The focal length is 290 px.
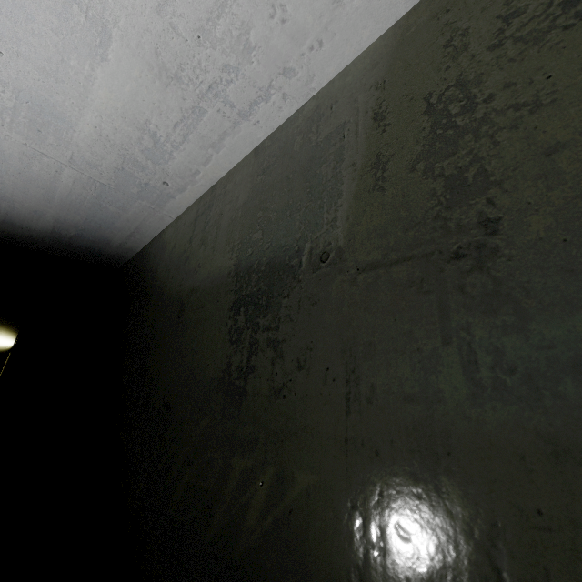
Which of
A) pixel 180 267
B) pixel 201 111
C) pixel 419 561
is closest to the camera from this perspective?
pixel 419 561

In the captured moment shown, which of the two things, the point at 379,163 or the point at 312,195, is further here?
the point at 312,195

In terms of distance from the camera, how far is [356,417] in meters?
0.72

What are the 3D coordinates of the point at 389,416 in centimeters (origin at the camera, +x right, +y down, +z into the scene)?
(22, 29, 66)

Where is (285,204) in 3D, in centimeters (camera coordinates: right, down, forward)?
(-3, -38, 126)

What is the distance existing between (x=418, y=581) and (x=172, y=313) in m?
1.60

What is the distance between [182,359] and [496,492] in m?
1.33

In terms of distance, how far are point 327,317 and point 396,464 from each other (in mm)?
407

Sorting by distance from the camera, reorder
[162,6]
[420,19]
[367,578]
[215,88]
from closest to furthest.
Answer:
[367,578] → [420,19] → [162,6] → [215,88]

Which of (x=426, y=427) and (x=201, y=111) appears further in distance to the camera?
(x=201, y=111)

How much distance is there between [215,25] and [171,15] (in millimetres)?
175

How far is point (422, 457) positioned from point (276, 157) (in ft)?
4.48

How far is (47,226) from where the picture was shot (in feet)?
8.54

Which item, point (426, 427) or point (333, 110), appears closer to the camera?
point (426, 427)

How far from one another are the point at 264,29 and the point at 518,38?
92 centimetres

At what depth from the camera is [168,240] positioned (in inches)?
90.0

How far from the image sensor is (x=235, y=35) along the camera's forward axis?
1.21 meters

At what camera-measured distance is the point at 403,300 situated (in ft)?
2.39

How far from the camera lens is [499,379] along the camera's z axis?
54 centimetres

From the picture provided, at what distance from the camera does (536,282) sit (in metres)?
0.55

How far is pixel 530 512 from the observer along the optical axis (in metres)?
0.46

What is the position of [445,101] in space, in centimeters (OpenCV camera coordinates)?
(44, -54, 84)

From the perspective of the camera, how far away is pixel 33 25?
1.22m
